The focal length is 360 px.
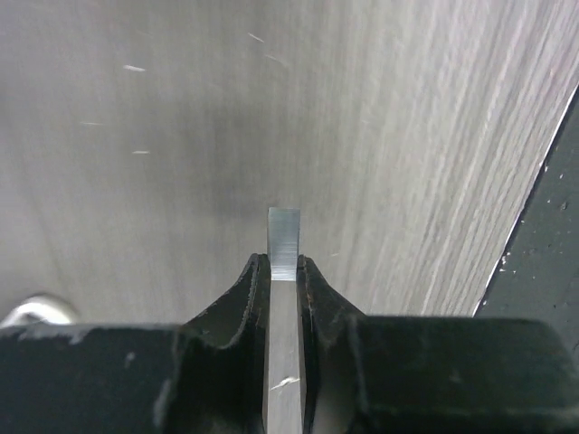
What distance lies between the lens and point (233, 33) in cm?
13.2

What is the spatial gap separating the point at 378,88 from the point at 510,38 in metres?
0.05

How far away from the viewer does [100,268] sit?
7.51 inches

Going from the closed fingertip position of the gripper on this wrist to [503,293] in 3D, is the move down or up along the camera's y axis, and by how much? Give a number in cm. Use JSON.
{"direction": "down", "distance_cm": 2.1}

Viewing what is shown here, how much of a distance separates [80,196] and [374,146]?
0.14m

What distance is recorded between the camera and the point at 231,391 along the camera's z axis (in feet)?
0.18

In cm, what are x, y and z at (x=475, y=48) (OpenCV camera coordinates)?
(6.9, -6.4, 13.1)

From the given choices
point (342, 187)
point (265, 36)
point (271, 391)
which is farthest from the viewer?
point (271, 391)

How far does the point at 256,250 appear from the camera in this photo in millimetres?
181

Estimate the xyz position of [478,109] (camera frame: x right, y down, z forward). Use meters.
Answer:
(0.076, -0.044, 0.142)

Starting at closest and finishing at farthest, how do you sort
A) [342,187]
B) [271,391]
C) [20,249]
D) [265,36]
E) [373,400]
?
[373,400], [265,36], [342,187], [20,249], [271,391]

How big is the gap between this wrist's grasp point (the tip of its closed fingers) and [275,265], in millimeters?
3

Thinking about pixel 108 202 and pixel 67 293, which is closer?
pixel 108 202

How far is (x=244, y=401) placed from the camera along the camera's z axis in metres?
0.06

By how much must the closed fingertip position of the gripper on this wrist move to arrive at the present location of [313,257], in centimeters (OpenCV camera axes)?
(1.5, 0.1, 3.2)

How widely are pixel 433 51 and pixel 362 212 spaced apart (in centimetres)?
7.2

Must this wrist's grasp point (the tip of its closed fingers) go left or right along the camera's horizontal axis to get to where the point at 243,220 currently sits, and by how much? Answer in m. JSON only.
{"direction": "left", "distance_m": 0.019}

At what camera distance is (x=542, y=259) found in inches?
6.90

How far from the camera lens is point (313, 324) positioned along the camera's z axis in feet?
0.26

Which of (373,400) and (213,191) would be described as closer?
(373,400)

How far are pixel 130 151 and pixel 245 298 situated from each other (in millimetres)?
100

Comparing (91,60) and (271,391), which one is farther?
(271,391)

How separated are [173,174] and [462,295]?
0.16 metres

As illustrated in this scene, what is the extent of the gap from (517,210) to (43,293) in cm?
25.4

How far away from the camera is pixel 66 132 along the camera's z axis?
153 mm

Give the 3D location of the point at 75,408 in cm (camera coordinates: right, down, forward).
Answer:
(-1.8, 1.6, 3.0)

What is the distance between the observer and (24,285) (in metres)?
0.20
